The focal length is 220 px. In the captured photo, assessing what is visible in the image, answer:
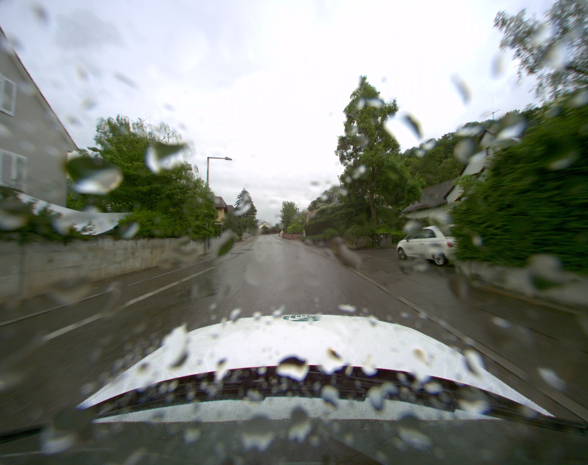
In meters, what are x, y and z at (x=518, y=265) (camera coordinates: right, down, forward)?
(4.71, 0.73, 4.71)

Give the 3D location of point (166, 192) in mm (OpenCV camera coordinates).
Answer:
(-6541, -1921, 10958)

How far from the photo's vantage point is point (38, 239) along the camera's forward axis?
5.73 metres

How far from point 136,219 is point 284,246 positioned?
53.9 feet

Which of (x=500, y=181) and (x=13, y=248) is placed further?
(x=13, y=248)

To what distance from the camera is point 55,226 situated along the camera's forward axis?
5.80m

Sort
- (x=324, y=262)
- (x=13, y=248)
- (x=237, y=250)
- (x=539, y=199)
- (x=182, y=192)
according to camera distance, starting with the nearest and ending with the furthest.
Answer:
1. (x=539, y=199)
2. (x=13, y=248)
3. (x=324, y=262)
4. (x=182, y=192)
5. (x=237, y=250)

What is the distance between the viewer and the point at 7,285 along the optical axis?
16.8 feet

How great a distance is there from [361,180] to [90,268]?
17.8 m

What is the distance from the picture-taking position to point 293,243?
31.6 meters

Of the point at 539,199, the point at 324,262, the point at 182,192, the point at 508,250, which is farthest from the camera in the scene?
the point at 182,192

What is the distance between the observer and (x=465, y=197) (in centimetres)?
611

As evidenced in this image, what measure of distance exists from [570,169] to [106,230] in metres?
13.8

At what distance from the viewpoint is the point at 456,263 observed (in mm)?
6430

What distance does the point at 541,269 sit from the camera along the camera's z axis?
4271 mm

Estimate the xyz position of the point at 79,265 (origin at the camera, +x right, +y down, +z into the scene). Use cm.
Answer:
(-687, 105, 692)

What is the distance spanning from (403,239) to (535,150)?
689 centimetres

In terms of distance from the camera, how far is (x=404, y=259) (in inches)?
403

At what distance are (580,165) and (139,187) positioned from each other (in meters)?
14.1

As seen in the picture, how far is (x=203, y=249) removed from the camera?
17682 mm

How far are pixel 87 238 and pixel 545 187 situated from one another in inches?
450

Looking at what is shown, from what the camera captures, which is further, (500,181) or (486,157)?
(486,157)

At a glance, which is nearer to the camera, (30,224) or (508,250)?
(508,250)
